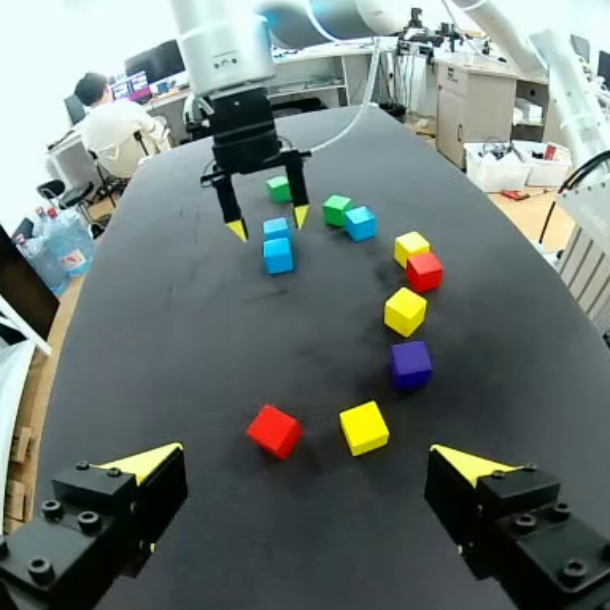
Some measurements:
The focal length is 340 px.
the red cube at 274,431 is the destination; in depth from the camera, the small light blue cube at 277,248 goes closer
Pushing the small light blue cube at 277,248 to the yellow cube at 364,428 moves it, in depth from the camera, closer
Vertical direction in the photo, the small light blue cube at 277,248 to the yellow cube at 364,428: down.
